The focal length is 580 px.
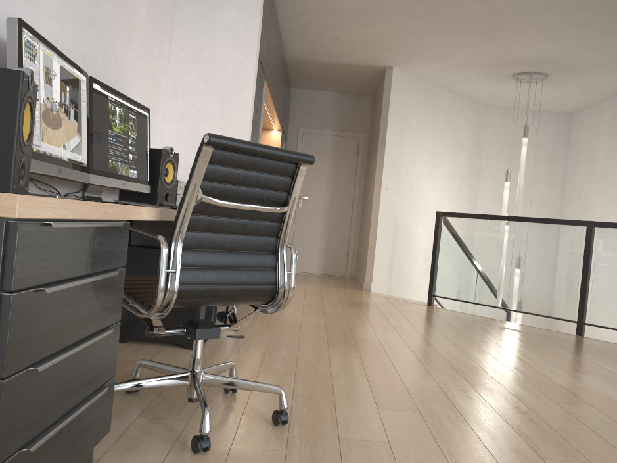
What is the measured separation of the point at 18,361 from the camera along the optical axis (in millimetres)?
1056

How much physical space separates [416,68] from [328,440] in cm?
568

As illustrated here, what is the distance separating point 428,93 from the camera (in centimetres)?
750

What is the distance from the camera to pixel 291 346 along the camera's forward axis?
3.49m

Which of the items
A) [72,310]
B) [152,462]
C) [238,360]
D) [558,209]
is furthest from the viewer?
[558,209]

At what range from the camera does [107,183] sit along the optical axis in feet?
8.64

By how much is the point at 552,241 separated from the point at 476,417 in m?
3.30

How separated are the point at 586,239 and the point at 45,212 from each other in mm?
4939

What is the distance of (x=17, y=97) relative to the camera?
153cm

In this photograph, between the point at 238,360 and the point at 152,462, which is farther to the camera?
the point at 238,360

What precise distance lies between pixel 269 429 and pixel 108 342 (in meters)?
0.79

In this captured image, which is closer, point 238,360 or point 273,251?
point 273,251

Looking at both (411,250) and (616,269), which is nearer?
(616,269)

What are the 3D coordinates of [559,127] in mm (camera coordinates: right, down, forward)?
(3665, -1522, 8537)

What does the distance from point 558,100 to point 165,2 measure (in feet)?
19.2

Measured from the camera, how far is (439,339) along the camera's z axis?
4256mm

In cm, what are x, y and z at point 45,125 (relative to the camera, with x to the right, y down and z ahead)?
(-89, -36, 195)

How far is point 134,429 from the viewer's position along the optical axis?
6.43ft

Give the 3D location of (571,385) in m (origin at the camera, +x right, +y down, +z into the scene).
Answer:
(1.45, 0.85, 3.23)

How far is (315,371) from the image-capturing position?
298 cm

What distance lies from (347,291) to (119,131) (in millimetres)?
4367

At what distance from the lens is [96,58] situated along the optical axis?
2.75 meters

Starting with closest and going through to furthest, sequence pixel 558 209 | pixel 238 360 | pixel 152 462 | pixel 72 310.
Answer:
pixel 72 310 < pixel 152 462 < pixel 238 360 < pixel 558 209
